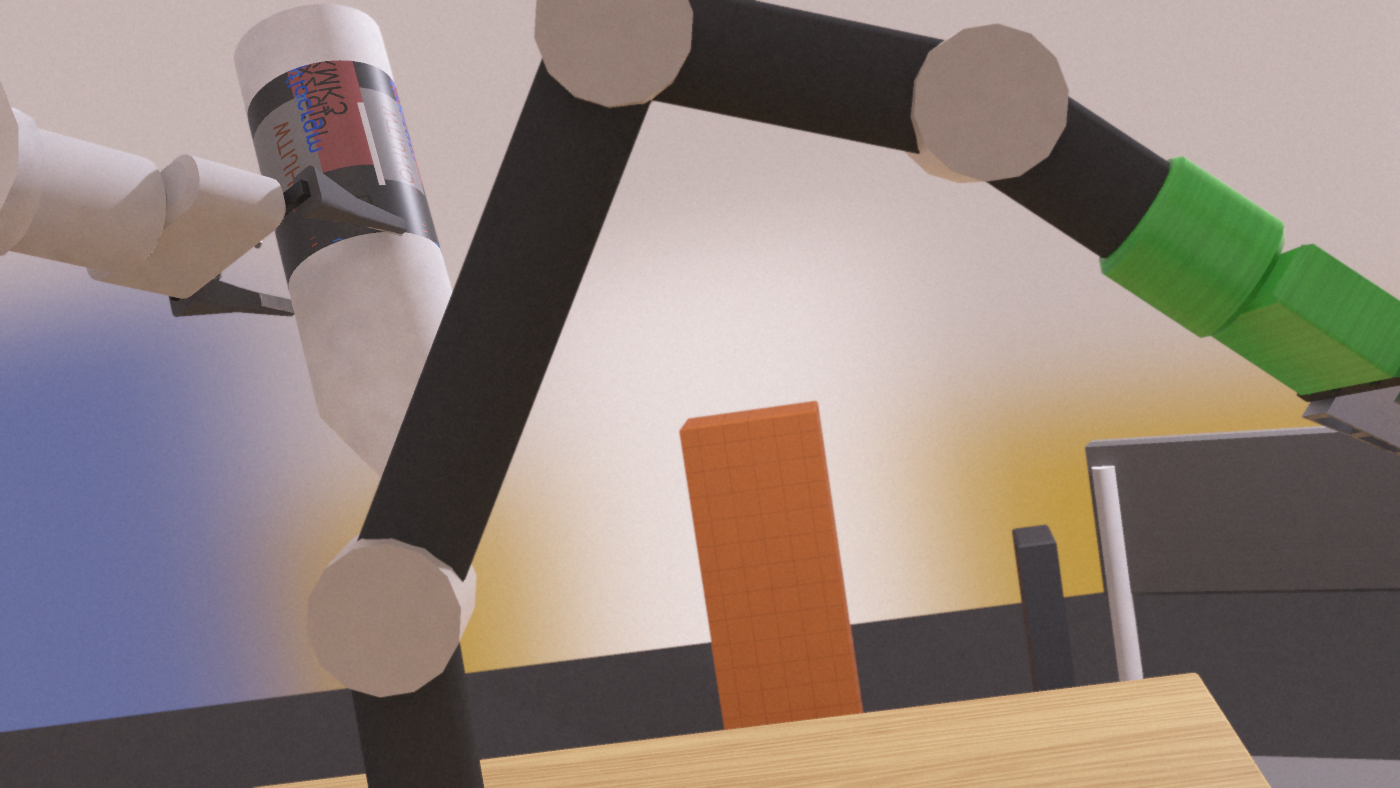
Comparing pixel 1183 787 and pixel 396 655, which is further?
pixel 1183 787

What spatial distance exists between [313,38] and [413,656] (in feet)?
1.73

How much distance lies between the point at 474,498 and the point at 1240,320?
0.29 m

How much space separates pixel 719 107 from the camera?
69.4cm

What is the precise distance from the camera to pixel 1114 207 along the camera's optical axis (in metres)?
0.69

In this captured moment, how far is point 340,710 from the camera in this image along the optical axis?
5158 millimetres

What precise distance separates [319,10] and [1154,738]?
61.2 cm

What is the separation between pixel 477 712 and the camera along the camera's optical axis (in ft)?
16.13

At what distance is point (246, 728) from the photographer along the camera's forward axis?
511.6 centimetres

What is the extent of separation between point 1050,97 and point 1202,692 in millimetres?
428

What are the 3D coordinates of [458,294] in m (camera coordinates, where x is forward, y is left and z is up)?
(0.693, 0.087, 0.036)

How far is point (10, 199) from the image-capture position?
2.884 ft

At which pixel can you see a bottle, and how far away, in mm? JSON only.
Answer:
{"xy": [342, 268], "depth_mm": 1048}

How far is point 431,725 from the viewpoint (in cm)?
70.0

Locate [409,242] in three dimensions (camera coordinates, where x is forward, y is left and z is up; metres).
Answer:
(1.065, 0.160, 0.083)

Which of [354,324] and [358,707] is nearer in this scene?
[358,707]

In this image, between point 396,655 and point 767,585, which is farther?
point 767,585

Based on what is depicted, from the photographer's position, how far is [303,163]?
1076 mm
